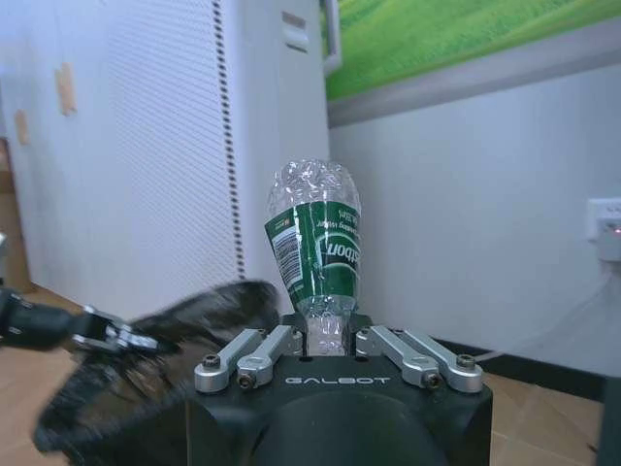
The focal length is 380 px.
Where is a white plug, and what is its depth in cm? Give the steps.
Location: (608, 227)
Edge pixels: (608, 218), (608, 261)
Apparent size = 261 - 218 = 43 px
Real size ≈ 8.4 cm
Distance = focal length × real size / apparent size = 380 × 8.4 / 43 = 74.2 cm
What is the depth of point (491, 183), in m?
0.894
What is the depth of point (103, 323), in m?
0.409
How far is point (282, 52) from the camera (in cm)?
77.9
